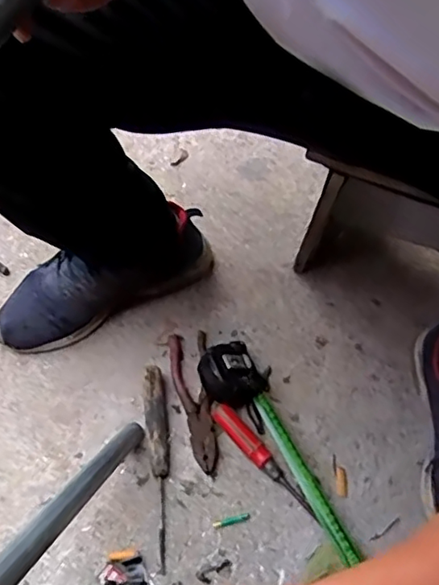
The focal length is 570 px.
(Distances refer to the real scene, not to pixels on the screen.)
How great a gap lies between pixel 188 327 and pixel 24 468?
25.5 cm

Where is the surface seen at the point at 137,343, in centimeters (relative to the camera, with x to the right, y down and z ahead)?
(-10.4, 6.5, 72.3)

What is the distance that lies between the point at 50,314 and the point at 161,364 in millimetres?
146

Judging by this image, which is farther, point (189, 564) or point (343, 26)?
point (189, 564)

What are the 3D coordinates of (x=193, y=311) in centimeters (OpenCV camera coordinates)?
(-3.3, 2.6, 74.7)

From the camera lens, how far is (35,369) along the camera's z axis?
0.701 meters

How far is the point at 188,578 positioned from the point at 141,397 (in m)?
0.211

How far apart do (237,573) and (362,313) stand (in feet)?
1.179

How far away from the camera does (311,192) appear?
85.7 cm

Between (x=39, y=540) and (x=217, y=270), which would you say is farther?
(x=217, y=270)

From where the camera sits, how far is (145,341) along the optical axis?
72.5cm

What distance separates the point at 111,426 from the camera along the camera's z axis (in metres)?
0.667

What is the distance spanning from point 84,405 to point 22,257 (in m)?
0.236

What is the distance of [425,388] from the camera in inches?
26.84

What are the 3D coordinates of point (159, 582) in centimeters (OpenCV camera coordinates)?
(-6.3, 30.3, 58.1)

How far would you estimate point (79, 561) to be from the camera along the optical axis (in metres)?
0.598

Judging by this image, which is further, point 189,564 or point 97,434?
point 97,434

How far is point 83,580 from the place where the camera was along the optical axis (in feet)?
1.928

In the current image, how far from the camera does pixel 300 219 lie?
833mm

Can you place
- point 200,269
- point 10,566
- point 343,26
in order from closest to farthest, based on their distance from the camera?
1. point 343,26
2. point 10,566
3. point 200,269

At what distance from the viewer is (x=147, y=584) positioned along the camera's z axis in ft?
1.896

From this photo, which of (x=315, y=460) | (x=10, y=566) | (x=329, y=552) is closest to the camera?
(x=10, y=566)

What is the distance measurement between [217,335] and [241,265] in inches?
4.33
